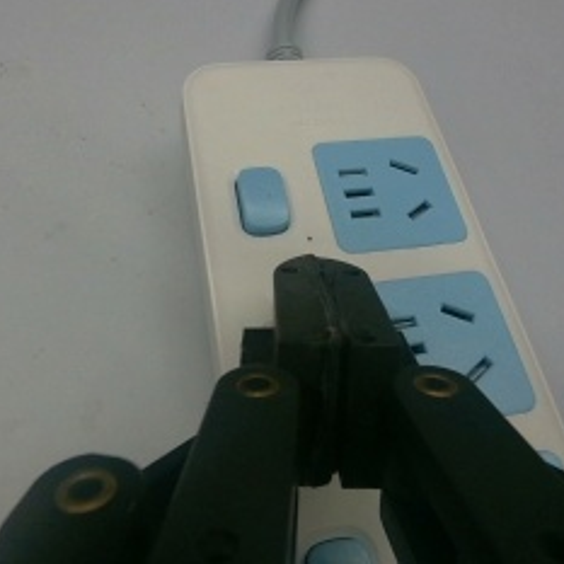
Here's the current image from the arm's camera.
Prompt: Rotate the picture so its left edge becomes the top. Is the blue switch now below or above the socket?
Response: above

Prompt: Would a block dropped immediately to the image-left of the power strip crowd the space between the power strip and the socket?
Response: no

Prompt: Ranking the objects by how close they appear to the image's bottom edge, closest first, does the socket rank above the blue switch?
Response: yes

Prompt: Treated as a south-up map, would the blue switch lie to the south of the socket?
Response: yes

